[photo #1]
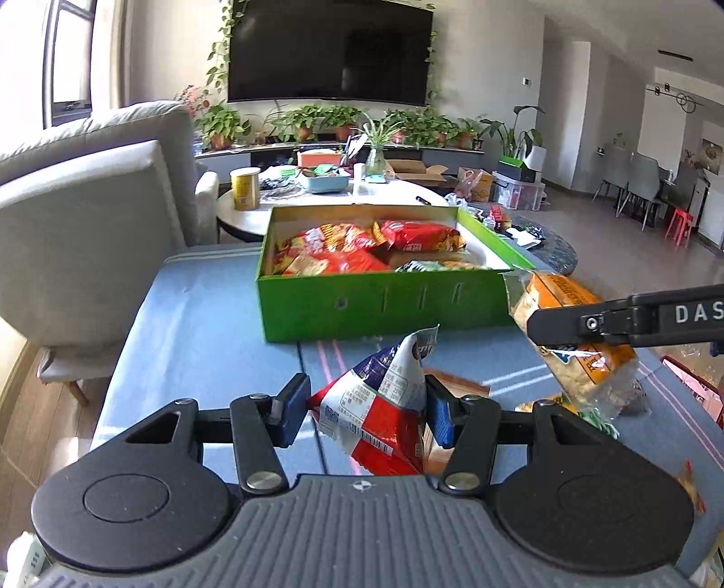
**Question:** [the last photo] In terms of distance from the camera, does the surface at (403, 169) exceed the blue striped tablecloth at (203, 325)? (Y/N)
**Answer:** Y.

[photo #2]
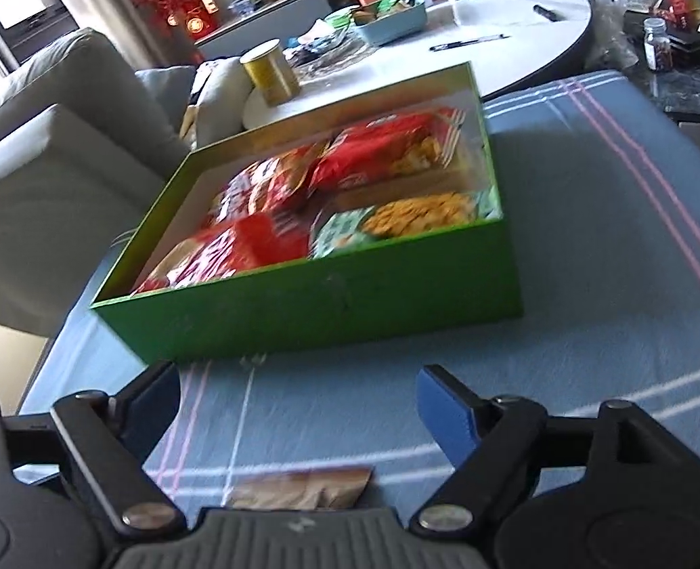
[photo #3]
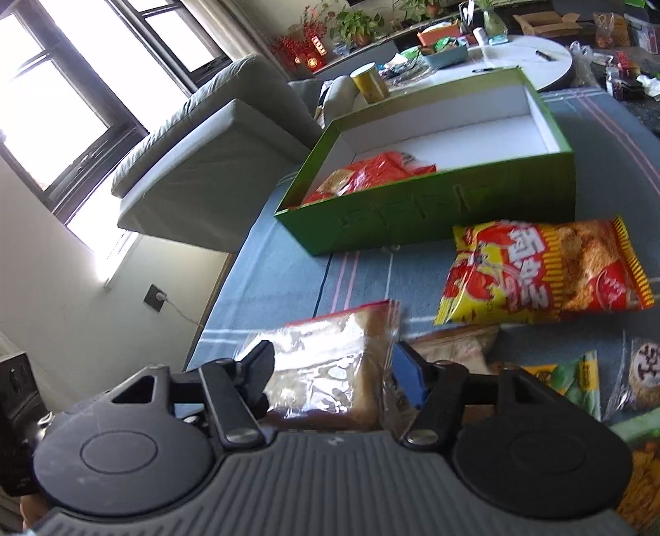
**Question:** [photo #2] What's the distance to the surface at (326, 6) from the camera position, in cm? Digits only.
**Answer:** 209.9

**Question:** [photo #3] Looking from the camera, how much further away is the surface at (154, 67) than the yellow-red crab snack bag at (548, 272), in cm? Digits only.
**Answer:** 116.8

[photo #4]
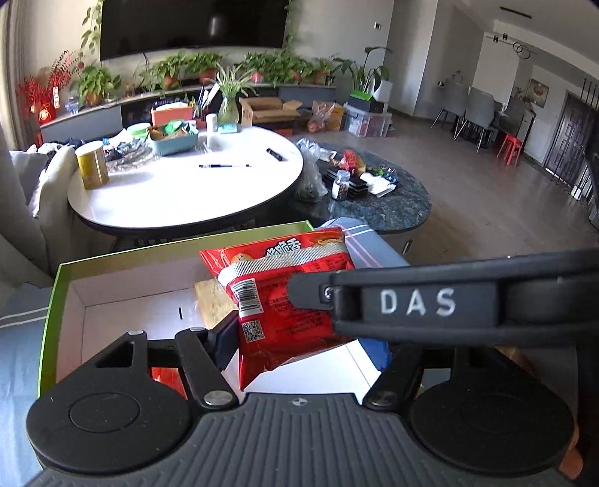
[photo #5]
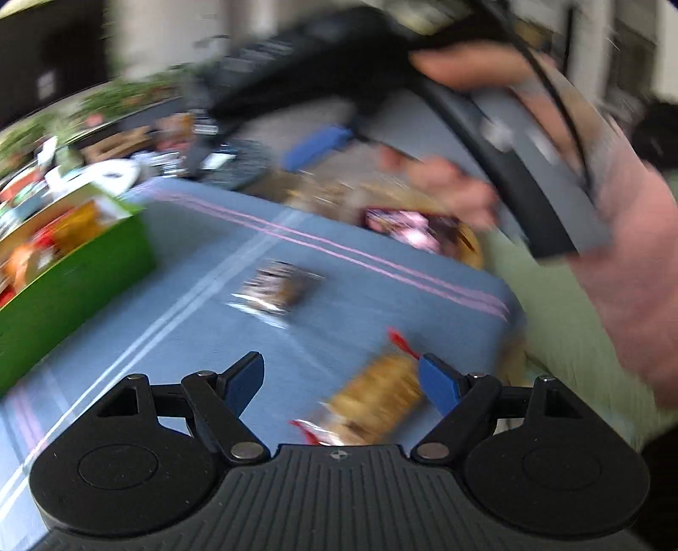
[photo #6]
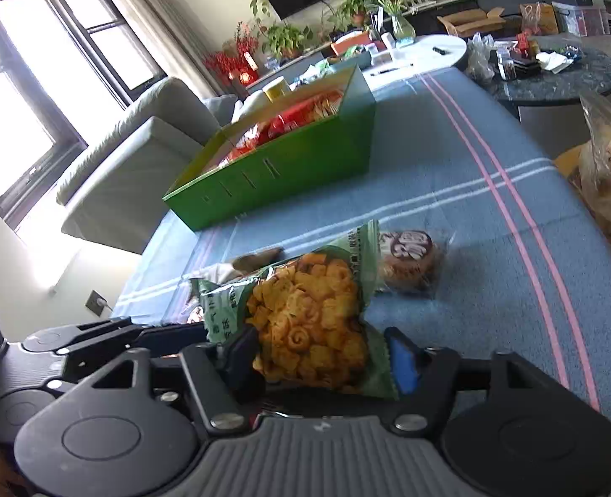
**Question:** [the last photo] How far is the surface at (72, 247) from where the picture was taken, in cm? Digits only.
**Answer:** 110.7

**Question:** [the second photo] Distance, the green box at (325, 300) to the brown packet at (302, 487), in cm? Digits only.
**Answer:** 10.1

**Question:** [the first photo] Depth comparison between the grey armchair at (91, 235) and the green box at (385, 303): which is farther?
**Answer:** grey armchair

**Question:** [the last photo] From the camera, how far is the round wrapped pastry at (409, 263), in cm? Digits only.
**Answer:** 17.2

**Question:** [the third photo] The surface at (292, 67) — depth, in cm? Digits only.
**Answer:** 202.2

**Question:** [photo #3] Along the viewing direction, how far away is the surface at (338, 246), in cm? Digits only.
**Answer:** 31.5

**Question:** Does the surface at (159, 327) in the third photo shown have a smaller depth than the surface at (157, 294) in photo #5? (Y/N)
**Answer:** N.

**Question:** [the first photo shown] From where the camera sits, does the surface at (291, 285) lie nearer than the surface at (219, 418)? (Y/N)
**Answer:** N.

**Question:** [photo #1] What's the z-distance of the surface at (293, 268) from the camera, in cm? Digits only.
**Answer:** 32.4

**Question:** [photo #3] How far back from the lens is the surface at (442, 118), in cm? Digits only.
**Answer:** 35.1

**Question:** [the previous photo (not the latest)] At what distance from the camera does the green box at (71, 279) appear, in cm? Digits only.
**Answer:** 20.9

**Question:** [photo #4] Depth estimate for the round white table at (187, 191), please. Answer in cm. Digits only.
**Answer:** 63.7

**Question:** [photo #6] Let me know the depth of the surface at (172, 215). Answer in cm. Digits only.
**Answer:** 55.6

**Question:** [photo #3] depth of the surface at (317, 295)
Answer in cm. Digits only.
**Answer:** 30.1

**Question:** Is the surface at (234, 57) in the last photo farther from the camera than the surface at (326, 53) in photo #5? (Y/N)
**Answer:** Y.

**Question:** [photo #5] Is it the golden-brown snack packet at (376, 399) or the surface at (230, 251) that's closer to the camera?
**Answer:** golden-brown snack packet at (376, 399)

